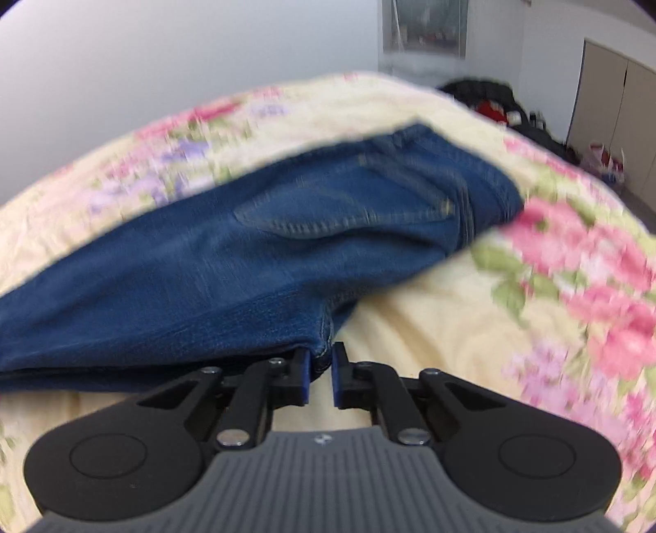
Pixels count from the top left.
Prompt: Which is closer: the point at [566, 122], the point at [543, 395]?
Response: the point at [543, 395]

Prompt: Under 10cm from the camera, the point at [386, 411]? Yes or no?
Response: yes

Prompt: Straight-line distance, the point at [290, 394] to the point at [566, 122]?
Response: approximately 316.7cm

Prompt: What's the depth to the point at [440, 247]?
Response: approximately 24.2cm

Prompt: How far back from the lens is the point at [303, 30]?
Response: approximately 139.5cm

